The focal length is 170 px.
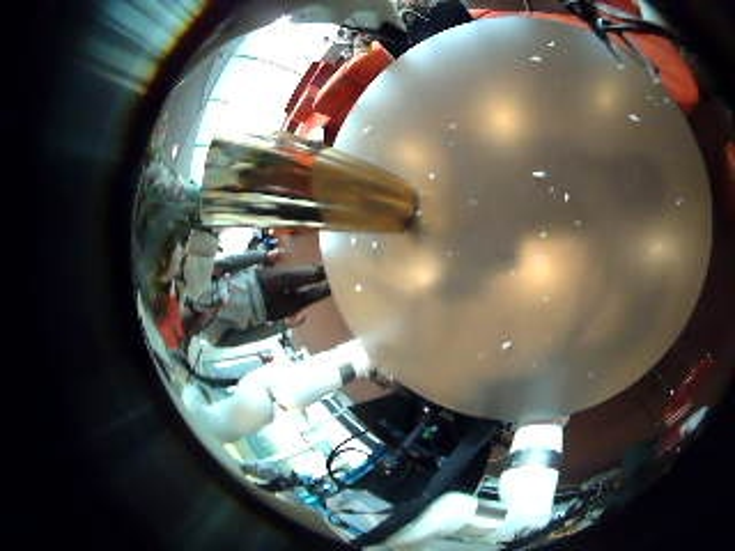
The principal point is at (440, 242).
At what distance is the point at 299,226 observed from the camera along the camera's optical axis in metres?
0.153

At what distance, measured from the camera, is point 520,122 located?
202mm

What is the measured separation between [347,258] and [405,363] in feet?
0.884

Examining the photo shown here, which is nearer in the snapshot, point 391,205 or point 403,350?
point 391,205

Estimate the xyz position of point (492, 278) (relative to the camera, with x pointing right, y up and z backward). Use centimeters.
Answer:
(6.9, -4.9, -22.5)

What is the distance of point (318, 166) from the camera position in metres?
0.132

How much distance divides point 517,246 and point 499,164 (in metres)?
0.116

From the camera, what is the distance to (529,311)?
201mm

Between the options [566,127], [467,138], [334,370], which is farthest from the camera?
[334,370]

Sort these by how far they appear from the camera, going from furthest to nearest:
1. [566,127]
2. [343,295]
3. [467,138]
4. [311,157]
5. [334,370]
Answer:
1. [343,295]
2. [334,370]
3. [467,138]
4. [566,127]
5. [311,157]

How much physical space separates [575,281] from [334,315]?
2.332 m

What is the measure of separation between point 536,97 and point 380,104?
361mm

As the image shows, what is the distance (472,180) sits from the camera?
0.239m

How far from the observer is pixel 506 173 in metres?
0.215

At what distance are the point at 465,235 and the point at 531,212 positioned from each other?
0.095 metres

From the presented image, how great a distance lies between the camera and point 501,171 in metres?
0.218

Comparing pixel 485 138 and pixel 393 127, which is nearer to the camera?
pixel 485 138

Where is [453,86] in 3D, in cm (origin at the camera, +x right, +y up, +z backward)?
(2.3, 29.3, -25.0)

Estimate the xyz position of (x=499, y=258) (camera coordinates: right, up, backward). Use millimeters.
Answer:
(77, -21, -221)

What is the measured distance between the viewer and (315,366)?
269mm

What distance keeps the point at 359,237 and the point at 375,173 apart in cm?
19.5

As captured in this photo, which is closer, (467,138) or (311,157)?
(311,157)

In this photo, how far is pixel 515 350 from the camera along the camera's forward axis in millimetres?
206
